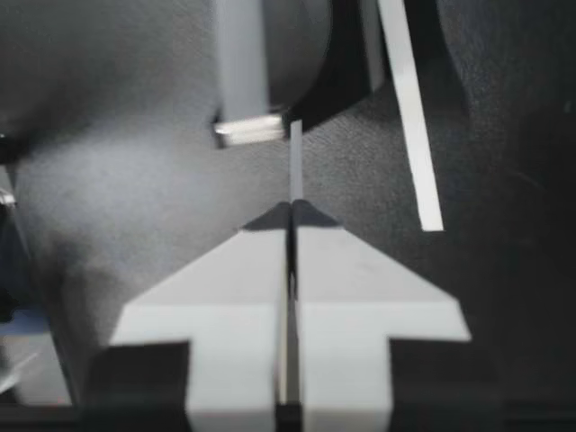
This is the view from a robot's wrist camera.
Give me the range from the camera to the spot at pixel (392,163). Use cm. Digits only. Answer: 23.7
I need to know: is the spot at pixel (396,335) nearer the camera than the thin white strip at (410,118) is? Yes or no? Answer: Yes
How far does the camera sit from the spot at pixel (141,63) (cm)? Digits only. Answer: 29.9
